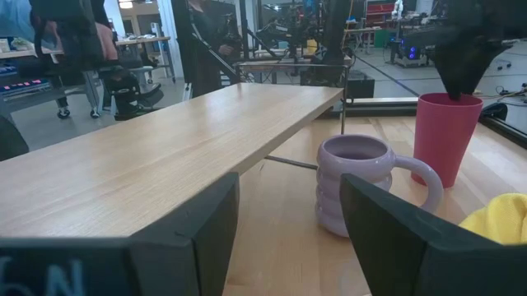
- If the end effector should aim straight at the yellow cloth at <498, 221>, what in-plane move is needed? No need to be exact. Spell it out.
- ten inches right and five inches down
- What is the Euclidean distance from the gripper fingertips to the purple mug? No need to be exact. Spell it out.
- eight inches
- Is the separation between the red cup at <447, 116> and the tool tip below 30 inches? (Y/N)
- Y
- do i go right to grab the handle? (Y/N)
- Y
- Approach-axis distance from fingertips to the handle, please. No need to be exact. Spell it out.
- seven inches
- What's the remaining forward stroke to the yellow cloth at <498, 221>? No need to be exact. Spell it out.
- six inches
